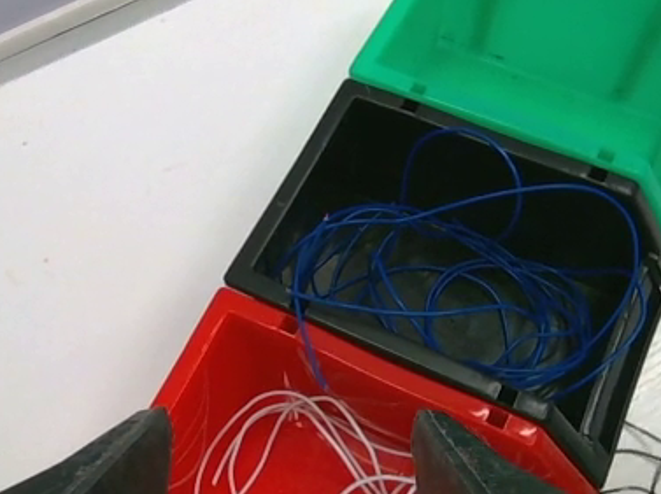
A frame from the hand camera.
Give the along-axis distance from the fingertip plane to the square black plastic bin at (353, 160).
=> The square black plastic bin at (353, 160) is 20.1 centimetres ahead.
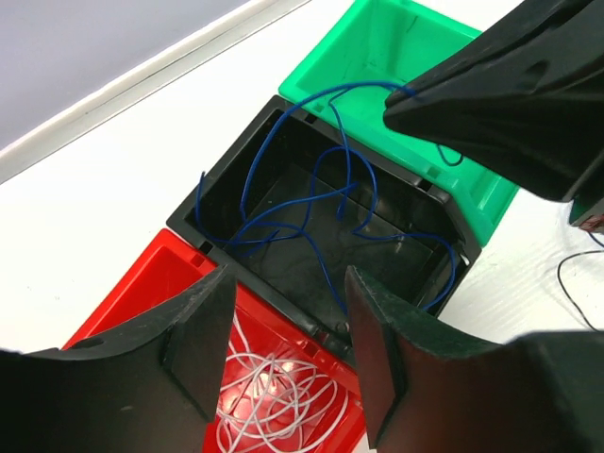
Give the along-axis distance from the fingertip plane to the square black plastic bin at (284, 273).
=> The square black plastic bin at (284, 273) is 8.1 centimetres ahead.
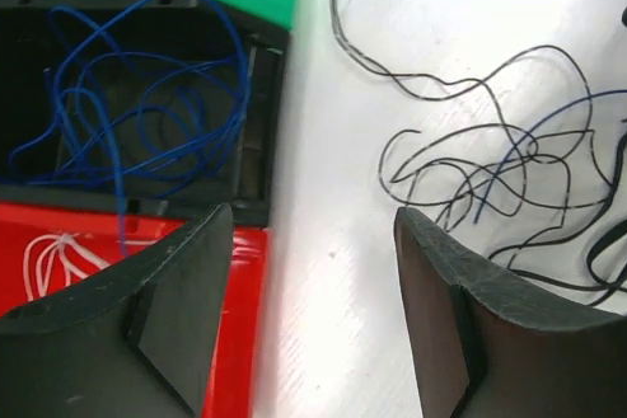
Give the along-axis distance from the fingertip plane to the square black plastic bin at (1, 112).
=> The square black plastic bin at (1, 112) is 12.9 centimetres ahead.
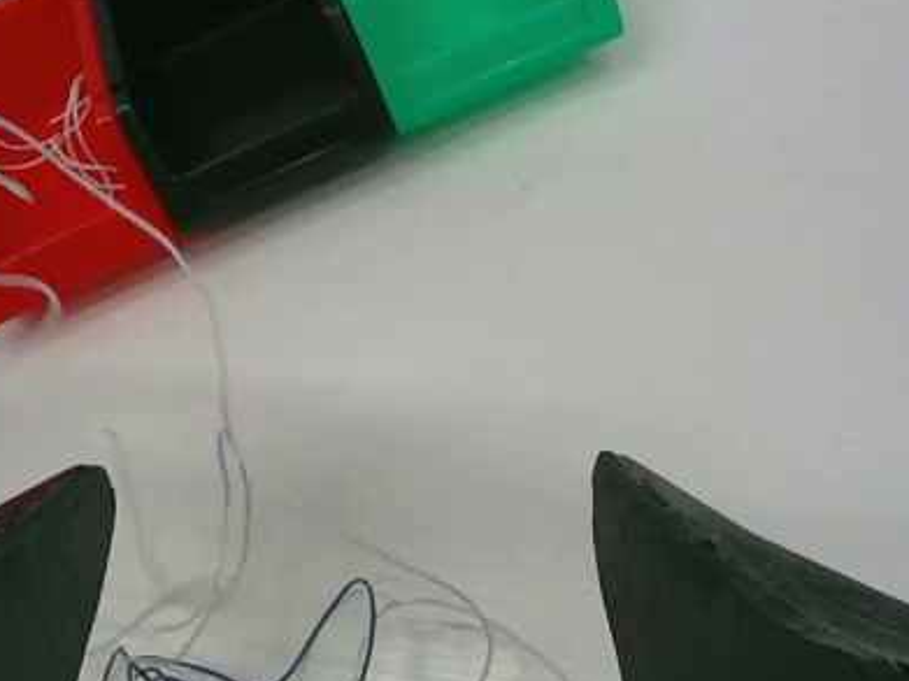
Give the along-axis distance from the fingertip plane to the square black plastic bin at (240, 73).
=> The square black plastic bin at (240, 73) is 40.0 centimetres ahead.
